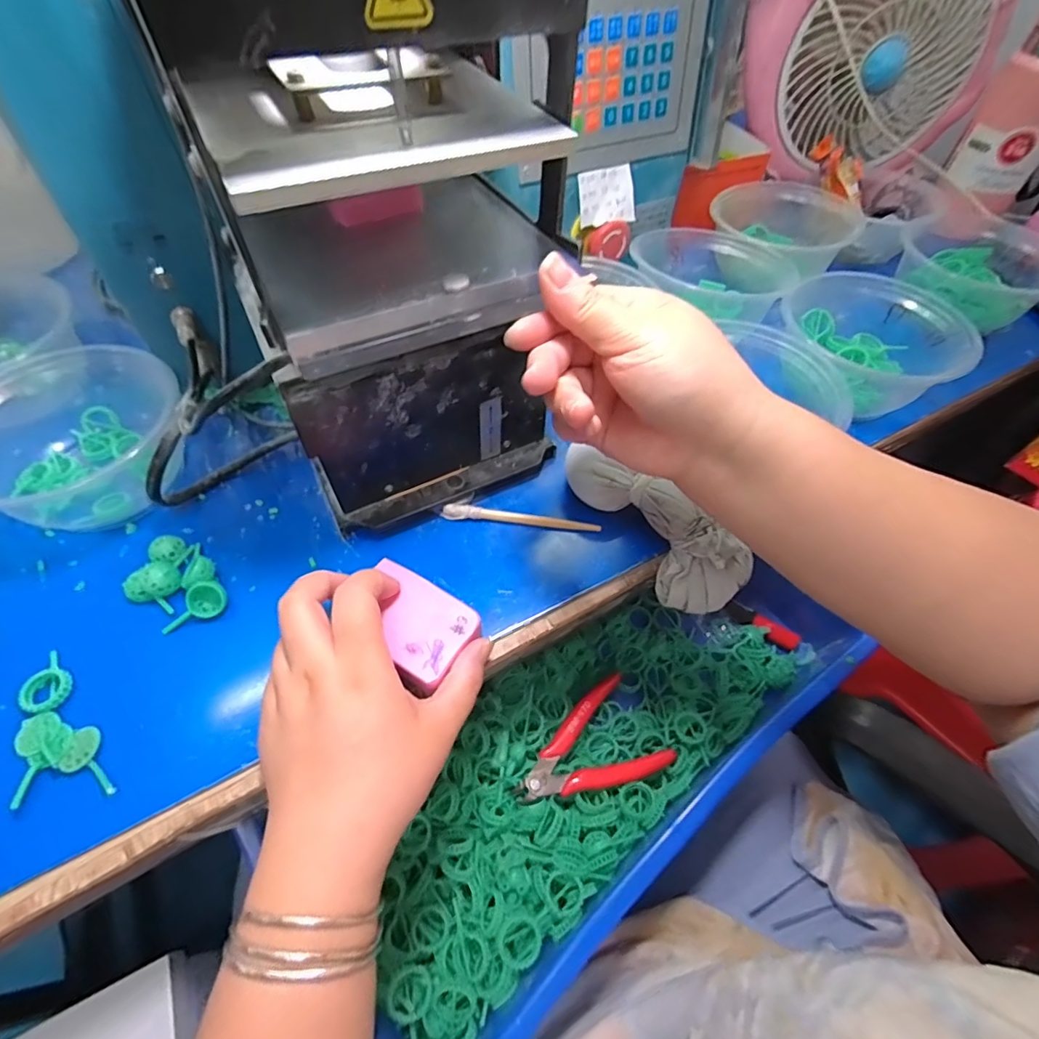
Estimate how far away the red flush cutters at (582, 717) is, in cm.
37.2
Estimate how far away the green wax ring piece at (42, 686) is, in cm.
26.5
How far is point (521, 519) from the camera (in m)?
0.330
